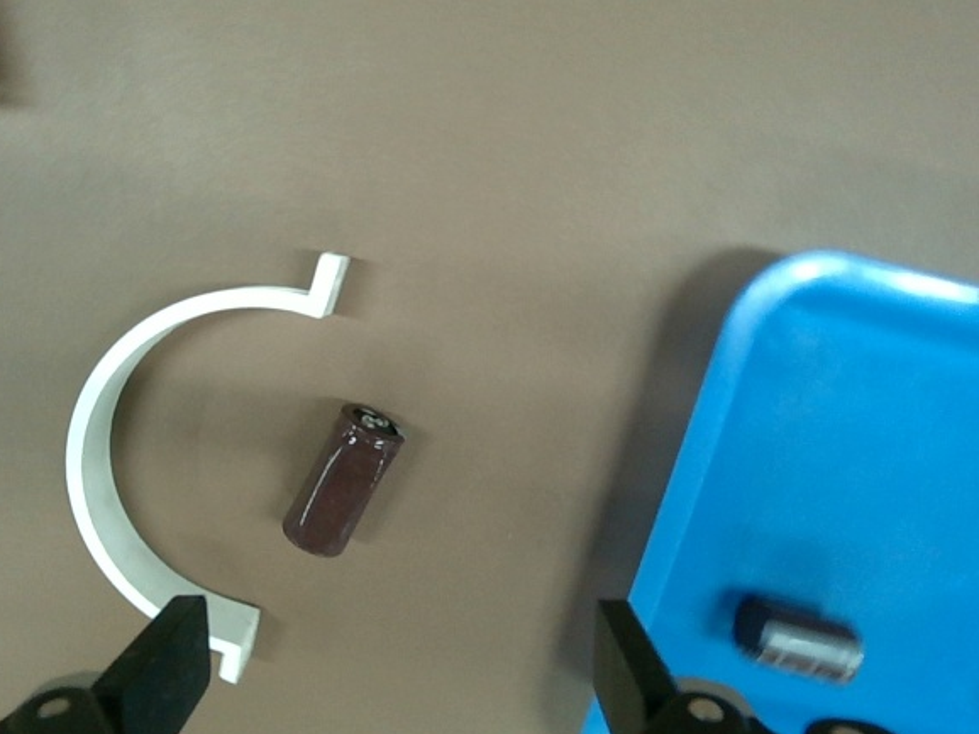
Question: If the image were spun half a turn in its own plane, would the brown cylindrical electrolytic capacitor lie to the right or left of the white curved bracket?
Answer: left

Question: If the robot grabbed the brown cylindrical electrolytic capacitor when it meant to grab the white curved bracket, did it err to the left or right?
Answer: right

